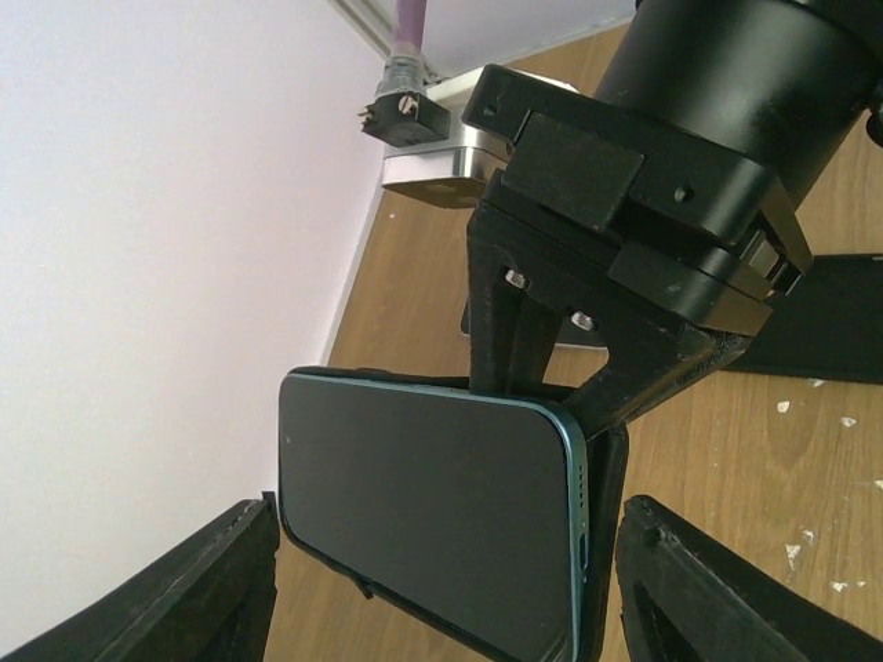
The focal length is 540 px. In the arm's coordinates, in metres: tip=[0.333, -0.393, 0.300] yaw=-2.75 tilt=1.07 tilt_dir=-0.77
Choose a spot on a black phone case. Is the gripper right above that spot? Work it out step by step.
Black phone case: pixel (609, 448)
Going straight down, the gripper lands at: (569, 555)
Offset right in the image ≈ 0.013 m
Offset up in the image ≈ 0.025 m
Image right, in the arm's axes = (cos(yaw), sin(yaw)) = (cos(-2.75), sin(-2.75)) = (-0.924, -0.382)
Image up, in the arm's axes = (-sin(yaw), cos(yaw)) = (0.382, -0.924)
Move = offset right * image right + offset up * image up = 0.013 * (-0.924, -0.382) + 0.025 * (0.382, -0.924) = (-0.002, -0.028) m
Goal = tip + move = (0.333, -0.393) + (-0.002, -0.028) = (0.331, -0.421) m
Distance to move = sqrt((-0.002)^2 + (-0.028)^2) = 0.028 m
Lined up (within 0.02 m)? 0.028 >= 0.02, so no
